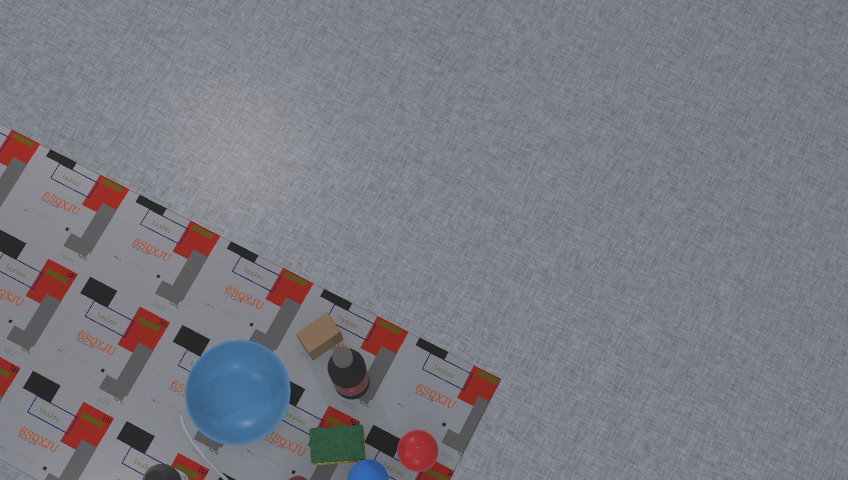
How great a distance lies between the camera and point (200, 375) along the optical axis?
2.151 meters

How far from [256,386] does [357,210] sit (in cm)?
112.8

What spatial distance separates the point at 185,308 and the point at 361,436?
0.380 m

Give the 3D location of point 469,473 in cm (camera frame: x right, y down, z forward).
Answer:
(10.8, 55.2, 307.9)

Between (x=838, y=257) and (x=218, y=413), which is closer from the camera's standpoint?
(x=218, y=413)

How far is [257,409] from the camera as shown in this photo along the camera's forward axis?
217.1 centimetres

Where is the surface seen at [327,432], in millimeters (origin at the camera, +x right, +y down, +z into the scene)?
(-158, 314, 2127)

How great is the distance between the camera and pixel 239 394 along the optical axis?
7.145ft

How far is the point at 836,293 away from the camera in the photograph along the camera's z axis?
3.189 m

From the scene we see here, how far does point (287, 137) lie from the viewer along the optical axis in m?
3.312

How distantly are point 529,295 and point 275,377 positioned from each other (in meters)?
1.150

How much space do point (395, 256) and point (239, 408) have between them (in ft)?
3.628

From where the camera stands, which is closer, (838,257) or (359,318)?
(359,318)

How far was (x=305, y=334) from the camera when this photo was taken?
2.137 meters

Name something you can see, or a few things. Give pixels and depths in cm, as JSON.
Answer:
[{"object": "box", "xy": [320, 336], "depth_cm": 213.6}, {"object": "sponge", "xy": [337, 444], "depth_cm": 212.2}]

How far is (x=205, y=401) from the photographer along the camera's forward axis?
2159mm

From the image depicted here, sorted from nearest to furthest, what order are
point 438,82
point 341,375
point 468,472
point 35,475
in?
point 341,375 < point 35,475 < point 468,472 < point 438,82

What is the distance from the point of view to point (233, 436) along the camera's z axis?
84.08 inches
